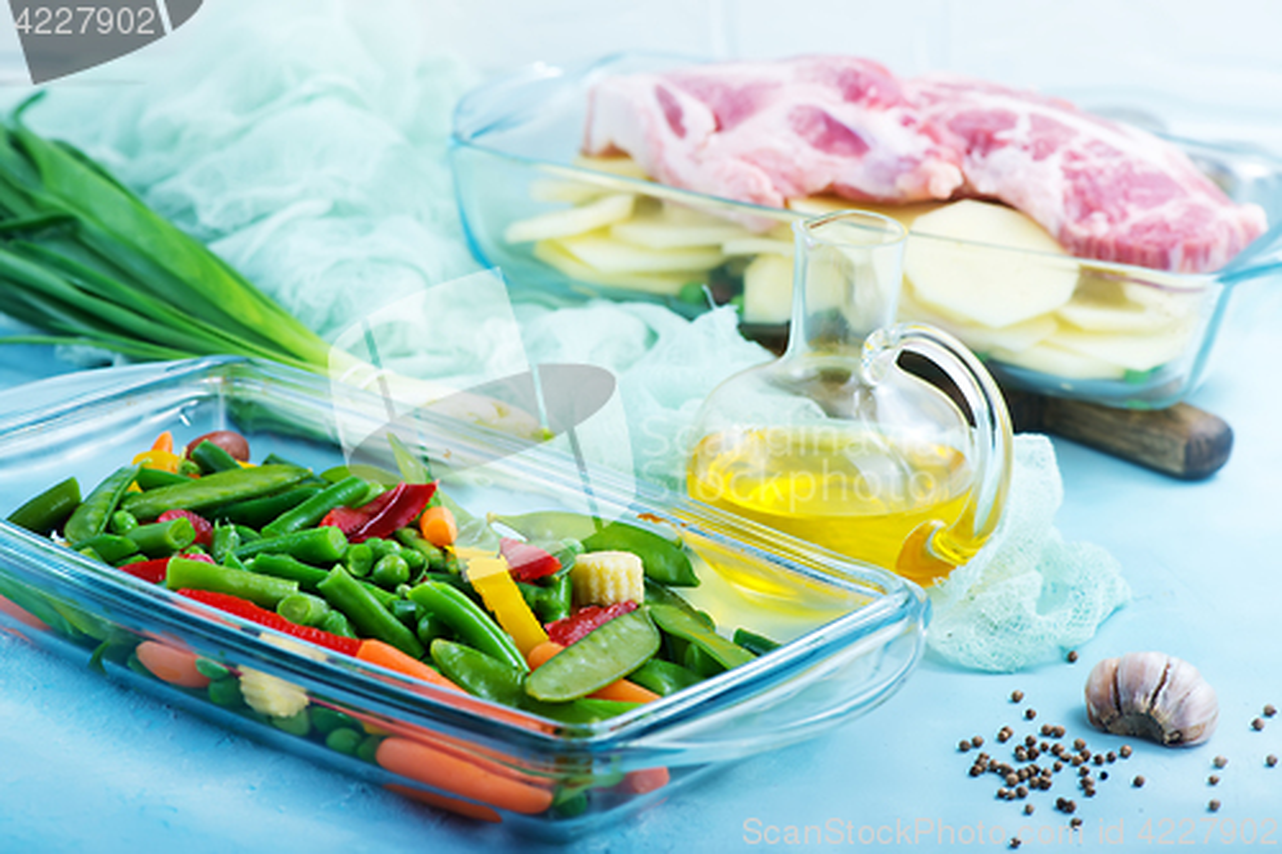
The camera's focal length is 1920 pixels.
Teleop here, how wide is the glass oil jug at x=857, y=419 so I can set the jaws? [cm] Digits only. 11.6
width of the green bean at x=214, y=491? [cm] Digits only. 1.0
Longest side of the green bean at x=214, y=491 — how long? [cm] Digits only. 5.6
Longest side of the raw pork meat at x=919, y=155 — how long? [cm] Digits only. 27.4
